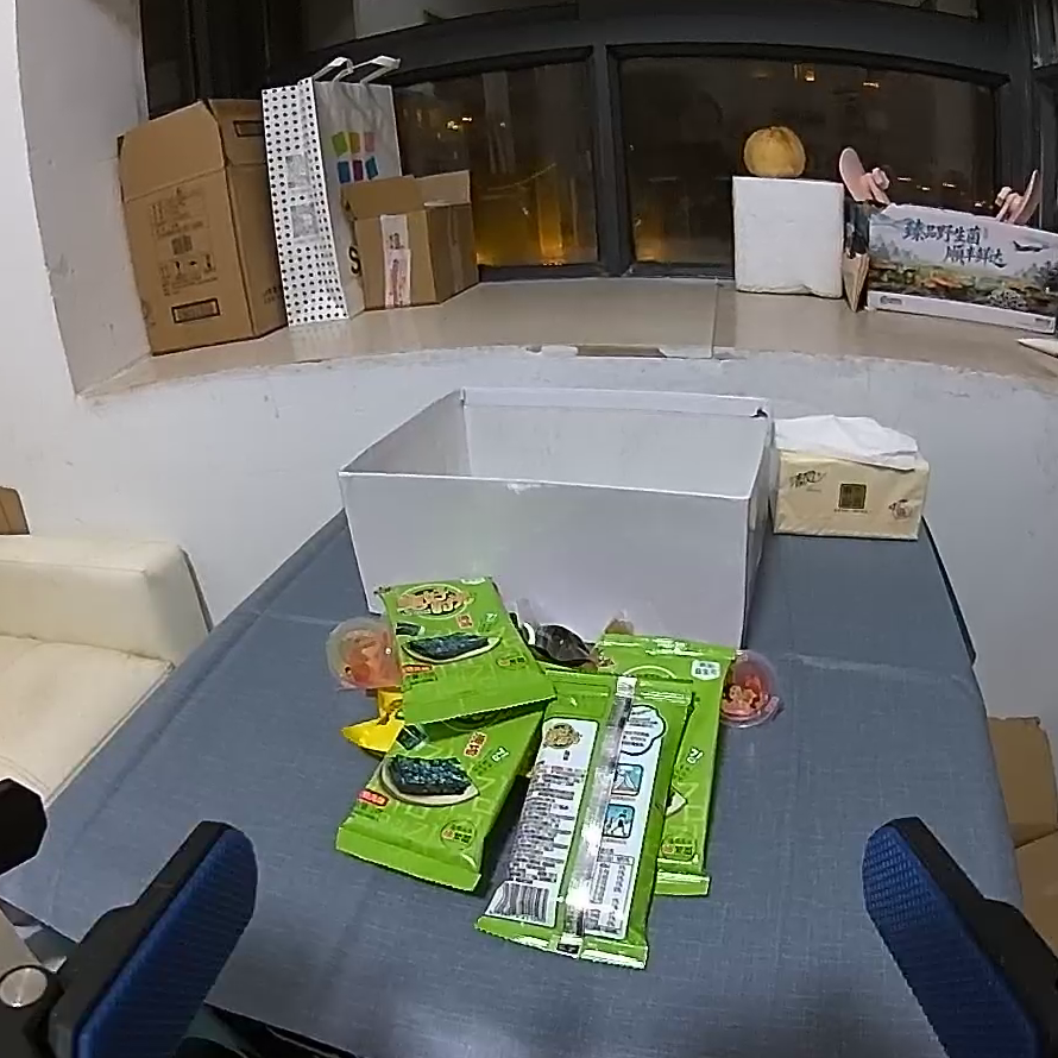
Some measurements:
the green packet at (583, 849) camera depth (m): 0.331
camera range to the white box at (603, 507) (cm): 44.4
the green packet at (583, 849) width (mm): 67
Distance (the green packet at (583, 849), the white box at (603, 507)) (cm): 21.0
